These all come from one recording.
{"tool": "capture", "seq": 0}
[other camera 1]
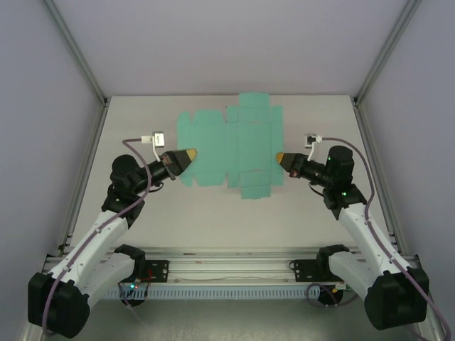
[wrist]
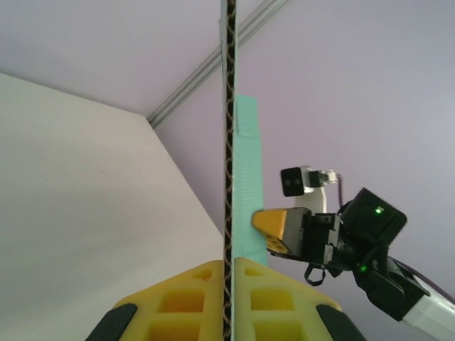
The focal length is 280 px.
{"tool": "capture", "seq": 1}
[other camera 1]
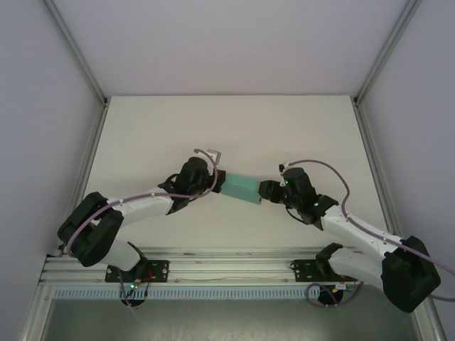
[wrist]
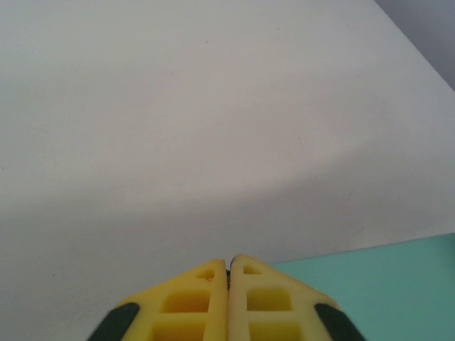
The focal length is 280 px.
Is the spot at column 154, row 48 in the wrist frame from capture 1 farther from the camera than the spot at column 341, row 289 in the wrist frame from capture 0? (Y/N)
N.
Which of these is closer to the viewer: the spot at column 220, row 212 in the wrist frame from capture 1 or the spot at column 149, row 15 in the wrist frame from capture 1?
The spot at column 220, row 212 in the wrist frame from capture 1.
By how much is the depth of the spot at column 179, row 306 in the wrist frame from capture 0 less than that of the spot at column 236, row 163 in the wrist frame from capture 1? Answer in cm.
17.1 centimeters.
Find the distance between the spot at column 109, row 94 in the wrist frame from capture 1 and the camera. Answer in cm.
~22.9 centimeters.
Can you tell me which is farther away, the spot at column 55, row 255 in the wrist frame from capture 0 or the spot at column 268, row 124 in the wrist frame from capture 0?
The spot at column 268, row 124 in the wrist frame from capture 0.
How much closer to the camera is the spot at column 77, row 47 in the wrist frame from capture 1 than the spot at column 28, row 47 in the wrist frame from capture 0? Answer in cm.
26.5 centimeters.
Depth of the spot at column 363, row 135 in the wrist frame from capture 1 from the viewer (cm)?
~33.1 centimeters.
